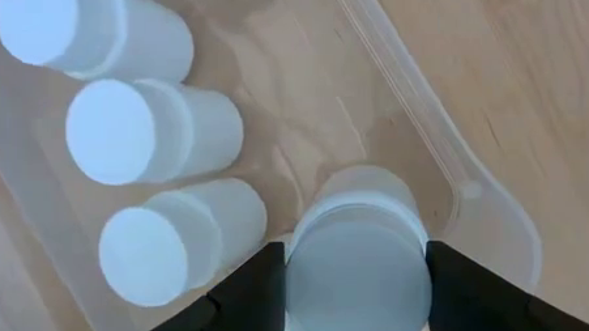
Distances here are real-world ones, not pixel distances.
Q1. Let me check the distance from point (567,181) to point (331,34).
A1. 12 centimeters

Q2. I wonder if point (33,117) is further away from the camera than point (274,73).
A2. yes

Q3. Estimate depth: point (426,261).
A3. 10 centimeters

